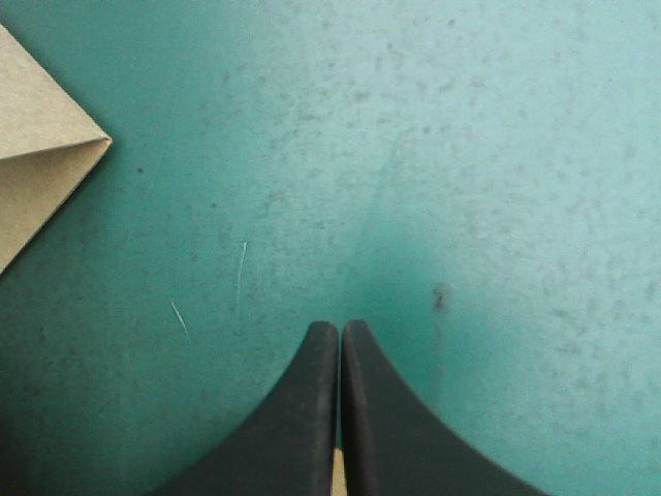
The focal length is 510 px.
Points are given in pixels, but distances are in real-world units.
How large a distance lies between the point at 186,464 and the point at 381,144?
13.7 centimetres

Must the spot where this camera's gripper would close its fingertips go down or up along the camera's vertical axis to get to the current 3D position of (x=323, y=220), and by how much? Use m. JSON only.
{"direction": "up", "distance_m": 0.033}

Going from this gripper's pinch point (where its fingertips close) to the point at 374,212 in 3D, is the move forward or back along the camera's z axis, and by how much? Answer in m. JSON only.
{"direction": "forward", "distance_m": 0.061}

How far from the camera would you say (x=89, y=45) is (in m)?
0.199

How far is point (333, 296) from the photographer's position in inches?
7.24

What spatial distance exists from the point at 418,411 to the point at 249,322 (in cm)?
11.6

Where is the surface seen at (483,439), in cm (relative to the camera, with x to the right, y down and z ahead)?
(5.3, 7.4, 17.6)

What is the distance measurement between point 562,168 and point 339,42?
90mm

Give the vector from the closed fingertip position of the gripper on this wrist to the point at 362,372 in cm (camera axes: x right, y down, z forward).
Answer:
(0.5, -0.5, -2.9)

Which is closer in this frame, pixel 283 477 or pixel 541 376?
pixel 283 477

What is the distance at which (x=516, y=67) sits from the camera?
17.8cm

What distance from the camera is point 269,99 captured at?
189 millimetres

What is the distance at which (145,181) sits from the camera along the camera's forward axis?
0.638 feet

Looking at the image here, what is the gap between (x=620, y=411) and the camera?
17.1 cm

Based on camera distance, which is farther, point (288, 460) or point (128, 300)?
point (128, 300)

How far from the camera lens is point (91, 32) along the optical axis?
0.652 feet

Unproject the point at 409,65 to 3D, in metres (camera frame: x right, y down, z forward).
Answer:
(0.029, -0.056, 0.183)

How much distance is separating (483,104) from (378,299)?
3.05 inches

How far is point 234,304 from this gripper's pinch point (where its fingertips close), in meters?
0.076

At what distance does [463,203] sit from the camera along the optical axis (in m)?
0.179

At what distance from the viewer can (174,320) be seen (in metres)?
0.192

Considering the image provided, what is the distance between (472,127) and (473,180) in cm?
1.8

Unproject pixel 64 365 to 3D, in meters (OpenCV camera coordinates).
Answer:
(-0.101, 0.054, 0.196)

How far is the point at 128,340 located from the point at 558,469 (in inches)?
6.23
